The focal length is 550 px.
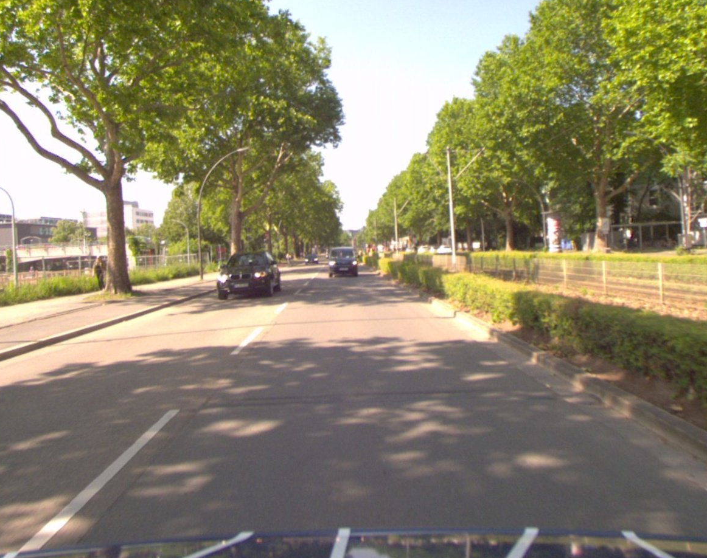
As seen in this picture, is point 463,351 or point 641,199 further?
point 641,199

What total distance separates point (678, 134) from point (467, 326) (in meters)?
20.1

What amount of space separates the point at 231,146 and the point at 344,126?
9021 millimetres

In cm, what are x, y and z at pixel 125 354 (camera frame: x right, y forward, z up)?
(-423, 1026, -138)

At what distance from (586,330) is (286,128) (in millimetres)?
33472

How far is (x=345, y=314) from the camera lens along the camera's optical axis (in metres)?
14.3

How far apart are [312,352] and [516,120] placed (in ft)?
120

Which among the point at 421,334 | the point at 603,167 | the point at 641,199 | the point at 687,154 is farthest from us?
the point at 641,199

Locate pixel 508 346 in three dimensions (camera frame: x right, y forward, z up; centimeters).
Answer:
(238, 865, -104)

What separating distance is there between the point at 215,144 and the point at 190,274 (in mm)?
10508

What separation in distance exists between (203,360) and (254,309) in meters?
7.89

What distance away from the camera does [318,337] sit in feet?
35.2

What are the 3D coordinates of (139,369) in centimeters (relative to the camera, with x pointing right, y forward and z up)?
(-335, 864, -139)

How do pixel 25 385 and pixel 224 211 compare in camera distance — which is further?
pixel 224 211

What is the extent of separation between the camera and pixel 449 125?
223 ft

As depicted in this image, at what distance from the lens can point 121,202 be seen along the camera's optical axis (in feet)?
70.7

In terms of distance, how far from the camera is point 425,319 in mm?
13262

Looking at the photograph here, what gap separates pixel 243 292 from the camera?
63.8ft

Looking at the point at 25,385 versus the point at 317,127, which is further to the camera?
the point at 317,127

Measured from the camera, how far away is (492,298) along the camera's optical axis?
10.6 metres

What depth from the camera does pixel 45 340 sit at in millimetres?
11998

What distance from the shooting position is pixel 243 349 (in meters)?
9.79

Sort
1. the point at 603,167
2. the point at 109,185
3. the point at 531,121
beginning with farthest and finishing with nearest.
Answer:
the point at 603,167, the point at 531,121, the point at 109,185
